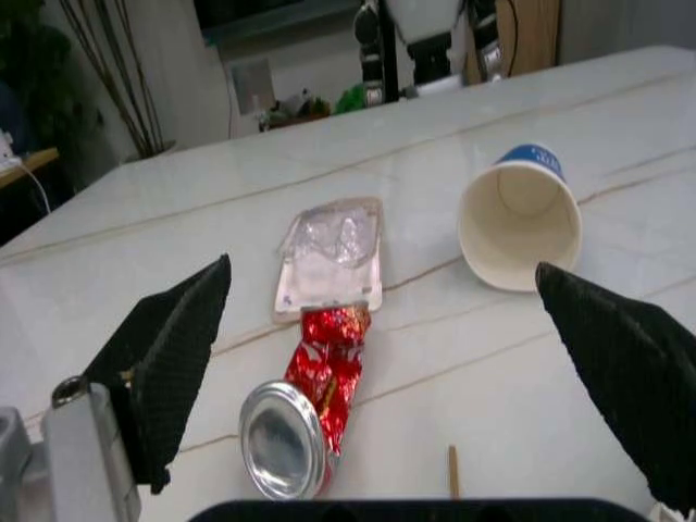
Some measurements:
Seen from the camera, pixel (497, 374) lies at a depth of 0.229 m.
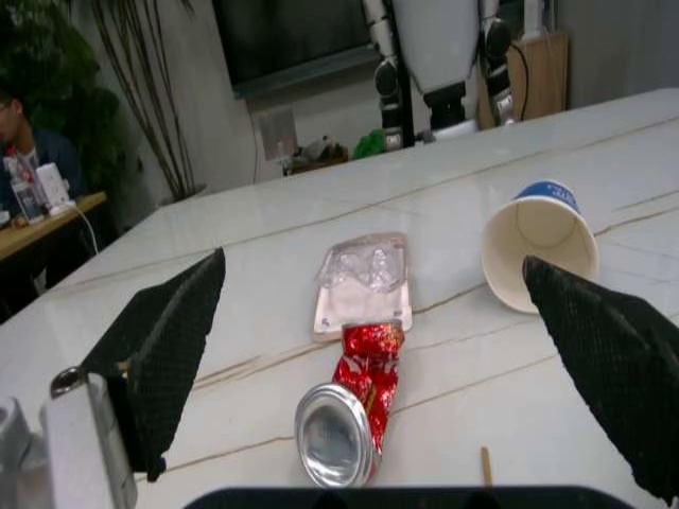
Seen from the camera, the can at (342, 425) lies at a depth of 0.216 m.
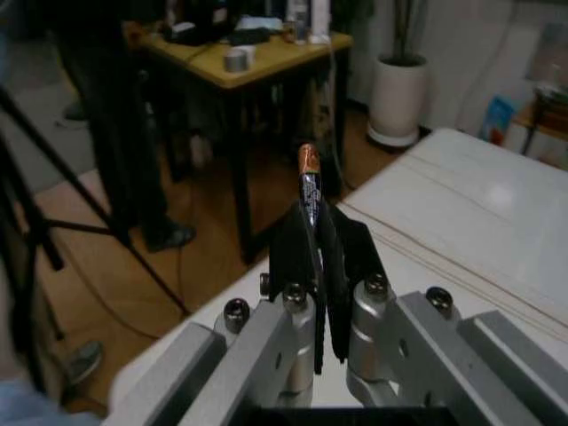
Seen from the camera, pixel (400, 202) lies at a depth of 0.499 m.
